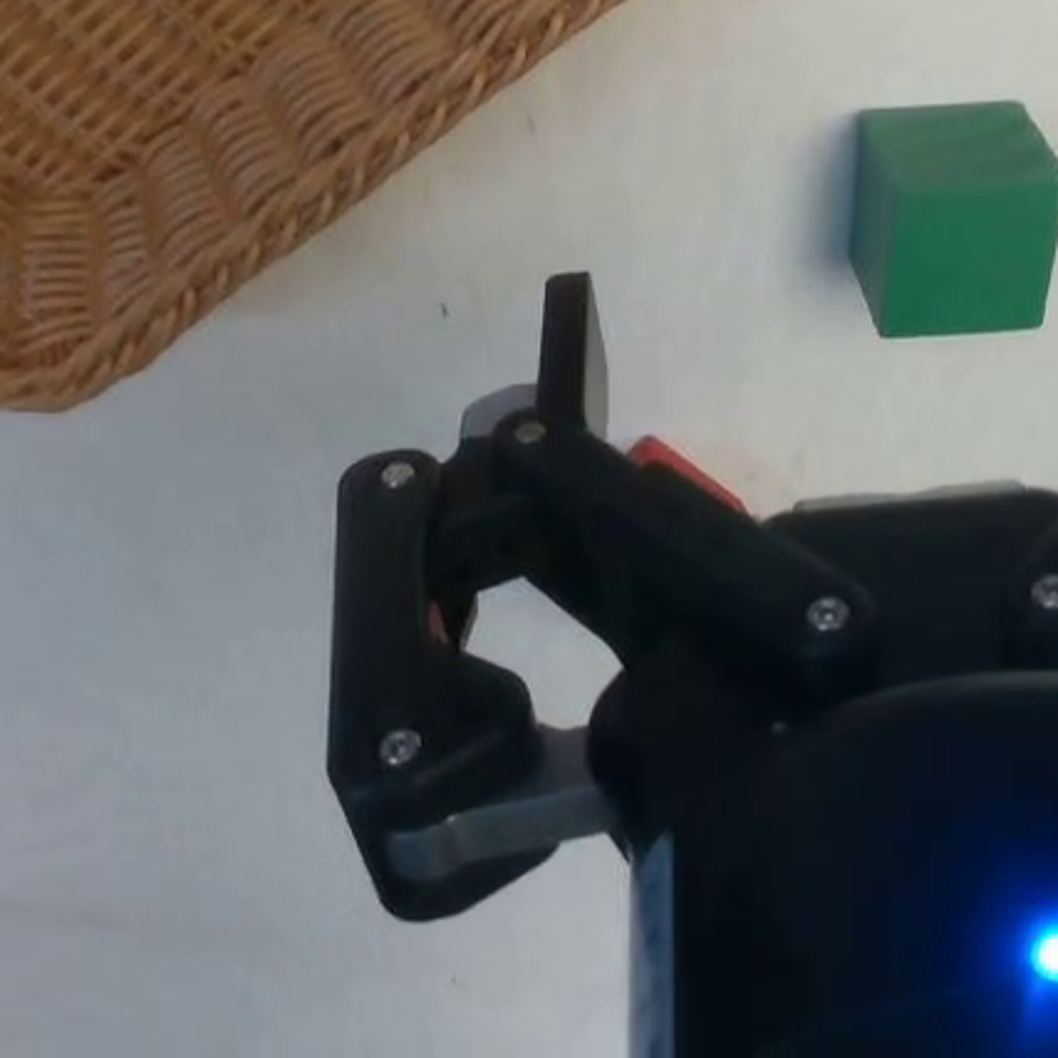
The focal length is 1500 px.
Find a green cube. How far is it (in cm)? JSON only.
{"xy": [957, 179], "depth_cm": 41.1}
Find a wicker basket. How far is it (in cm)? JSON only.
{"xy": [132, 105], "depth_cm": 40.7}
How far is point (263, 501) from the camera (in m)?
0.515
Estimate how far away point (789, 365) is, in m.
0.501
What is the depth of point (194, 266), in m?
0.379
